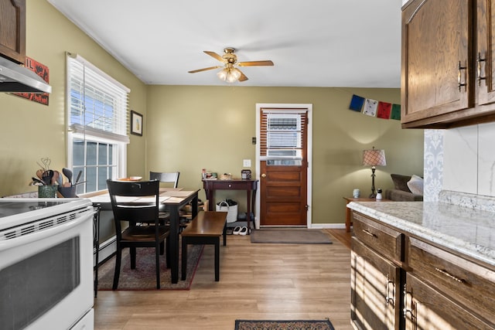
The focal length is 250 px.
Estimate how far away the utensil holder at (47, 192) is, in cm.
162.8
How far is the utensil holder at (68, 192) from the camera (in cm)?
183.4
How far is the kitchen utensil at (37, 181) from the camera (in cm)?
168.9
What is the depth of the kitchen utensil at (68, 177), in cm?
195.5
